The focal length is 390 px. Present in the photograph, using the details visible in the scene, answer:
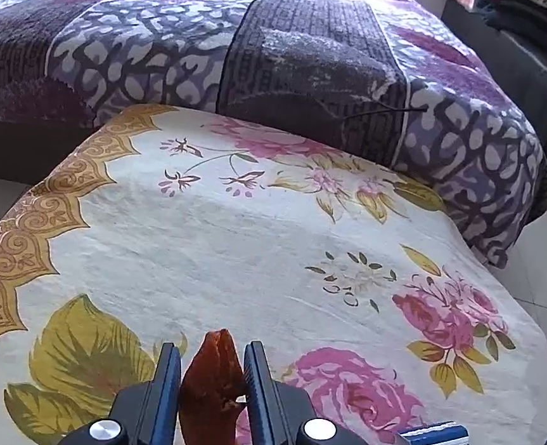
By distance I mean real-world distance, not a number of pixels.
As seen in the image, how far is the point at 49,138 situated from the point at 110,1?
0.969 feet

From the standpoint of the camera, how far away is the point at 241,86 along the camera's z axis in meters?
0.521

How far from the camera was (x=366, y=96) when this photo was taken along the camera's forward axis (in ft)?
1.704

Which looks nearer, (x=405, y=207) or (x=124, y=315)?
(x=124, y=315)

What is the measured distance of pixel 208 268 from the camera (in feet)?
1.108

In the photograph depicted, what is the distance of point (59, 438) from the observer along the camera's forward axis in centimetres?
20.9

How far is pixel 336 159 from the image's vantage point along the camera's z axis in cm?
49.8

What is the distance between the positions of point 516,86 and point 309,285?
1.452 meters

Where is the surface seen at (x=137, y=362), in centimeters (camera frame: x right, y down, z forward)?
(-10.0, 10.4, 26.5)

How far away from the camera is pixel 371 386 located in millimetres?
290

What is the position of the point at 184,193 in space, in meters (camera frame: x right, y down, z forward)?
(-0.089, -0.029, 0.387)

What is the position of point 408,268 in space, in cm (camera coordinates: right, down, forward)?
(13.9, 4.4, 38.1)

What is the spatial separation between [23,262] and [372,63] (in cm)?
52.5

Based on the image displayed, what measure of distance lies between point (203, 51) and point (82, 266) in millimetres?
355

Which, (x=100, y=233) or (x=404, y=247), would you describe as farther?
(x=404, y=247)

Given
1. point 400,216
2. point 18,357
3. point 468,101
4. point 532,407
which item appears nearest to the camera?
point 18,357

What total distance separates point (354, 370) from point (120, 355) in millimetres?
186

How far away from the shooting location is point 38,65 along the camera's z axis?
1.690 ft

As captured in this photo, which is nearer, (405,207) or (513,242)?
(405,207)

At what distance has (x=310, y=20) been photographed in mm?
635

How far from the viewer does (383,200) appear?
45.3 centimetres

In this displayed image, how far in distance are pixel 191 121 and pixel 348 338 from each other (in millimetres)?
346

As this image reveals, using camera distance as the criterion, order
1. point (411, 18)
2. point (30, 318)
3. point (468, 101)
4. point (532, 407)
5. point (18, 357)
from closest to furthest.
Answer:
1. point (18, 357)
2. point (30, 318)
3. point (532, 407)
4. point (468, 101)
5. point (411, 18)
